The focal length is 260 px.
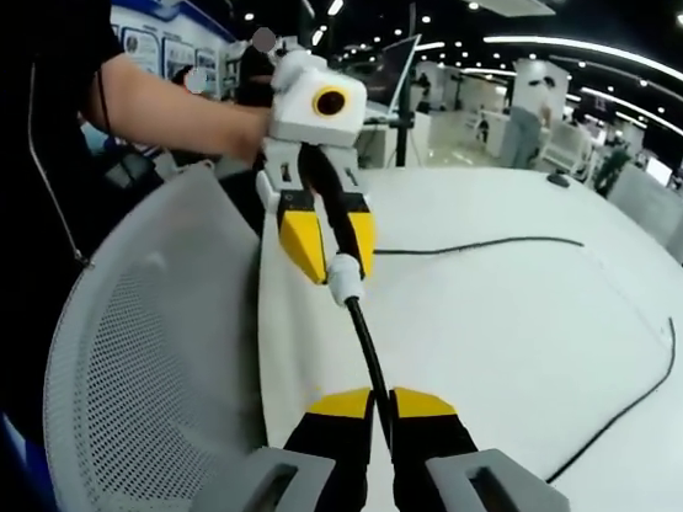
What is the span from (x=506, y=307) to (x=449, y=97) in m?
6.115

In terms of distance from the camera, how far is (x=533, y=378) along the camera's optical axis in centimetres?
19.4

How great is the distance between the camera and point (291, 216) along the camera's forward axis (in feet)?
0.527

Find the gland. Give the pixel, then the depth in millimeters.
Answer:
[342,281], 145 millimeters

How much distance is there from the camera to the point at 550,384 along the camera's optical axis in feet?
0.597

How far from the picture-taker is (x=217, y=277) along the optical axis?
11.61 inches

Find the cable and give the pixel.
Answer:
(367, 345)

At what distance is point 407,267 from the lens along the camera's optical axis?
1.143 feet

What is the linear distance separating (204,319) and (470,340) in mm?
284

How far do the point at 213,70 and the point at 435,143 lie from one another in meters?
3.954

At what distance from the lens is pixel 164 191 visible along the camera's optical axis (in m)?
0.257

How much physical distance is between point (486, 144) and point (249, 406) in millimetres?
4574

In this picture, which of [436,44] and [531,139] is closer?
[531,139]

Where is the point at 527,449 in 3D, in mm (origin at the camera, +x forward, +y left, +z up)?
(137, -158, -173)

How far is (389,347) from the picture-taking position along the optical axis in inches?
9.80

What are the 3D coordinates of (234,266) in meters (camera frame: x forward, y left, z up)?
(0.338, 0.148, -0.014)

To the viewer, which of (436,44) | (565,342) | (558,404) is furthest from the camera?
(436,44)

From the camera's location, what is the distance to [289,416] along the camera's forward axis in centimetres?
19.5

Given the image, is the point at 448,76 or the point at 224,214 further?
the point at 448,76
